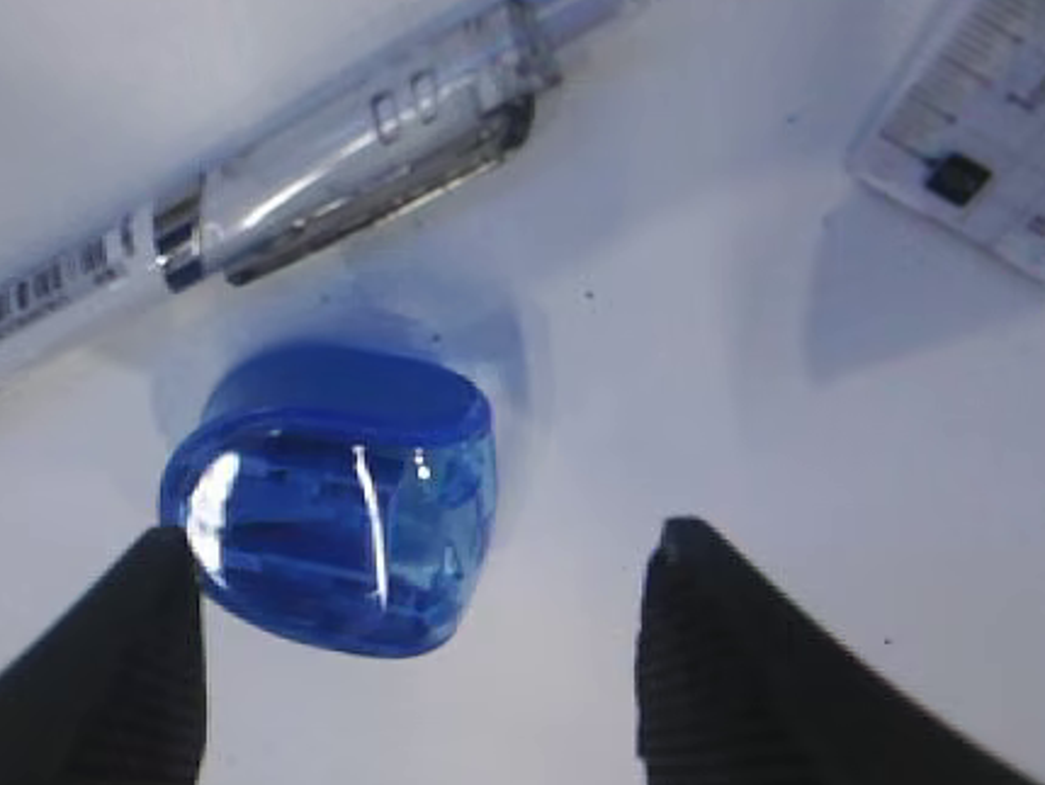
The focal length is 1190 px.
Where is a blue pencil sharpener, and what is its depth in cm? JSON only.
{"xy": [329, 492], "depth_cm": 14.3}
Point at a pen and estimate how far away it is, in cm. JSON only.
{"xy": [443, 108], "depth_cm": 12.7}
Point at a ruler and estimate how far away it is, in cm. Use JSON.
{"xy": [1036, 139], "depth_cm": 12.6}
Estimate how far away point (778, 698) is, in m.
0.084
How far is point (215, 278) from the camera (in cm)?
15.2
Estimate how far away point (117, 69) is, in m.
0.142
